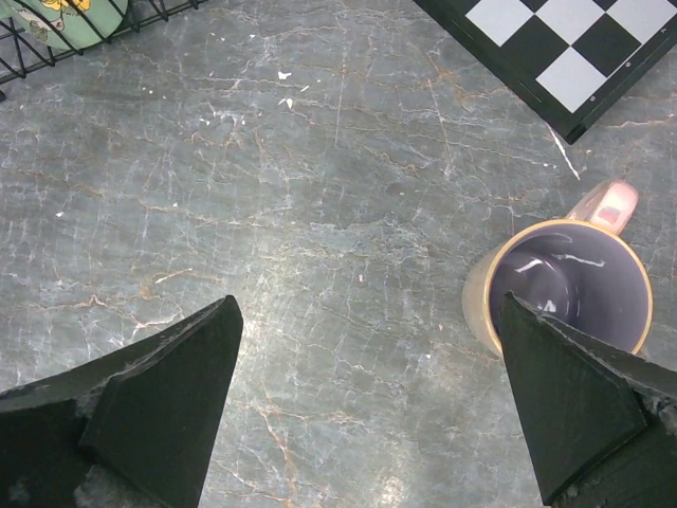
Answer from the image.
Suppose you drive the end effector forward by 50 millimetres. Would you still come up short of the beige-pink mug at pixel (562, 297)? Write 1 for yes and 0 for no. 1
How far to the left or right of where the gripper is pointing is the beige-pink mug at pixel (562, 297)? right by 145 millimetres
